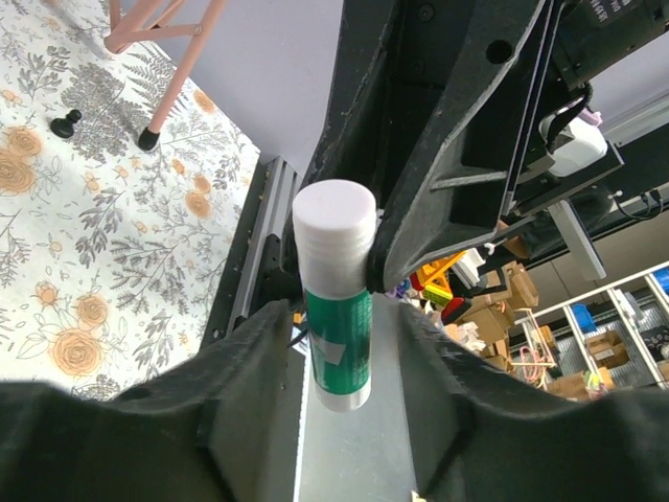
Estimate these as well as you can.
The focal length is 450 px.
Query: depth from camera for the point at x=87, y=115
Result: 502 mm or so.
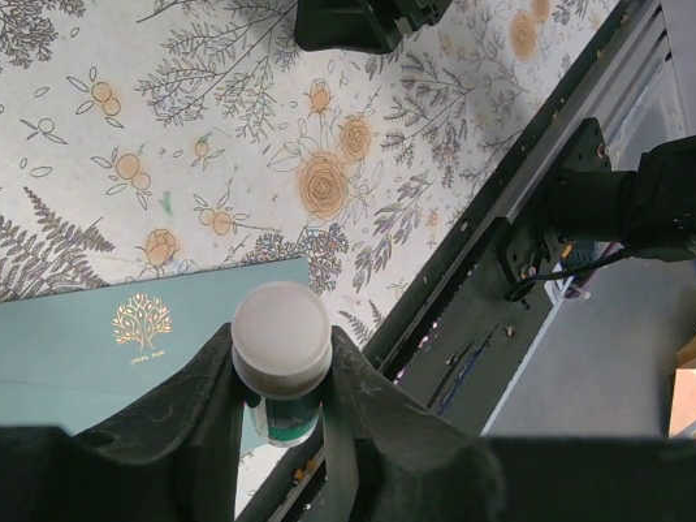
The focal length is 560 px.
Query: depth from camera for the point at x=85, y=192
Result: 255 mm or so.
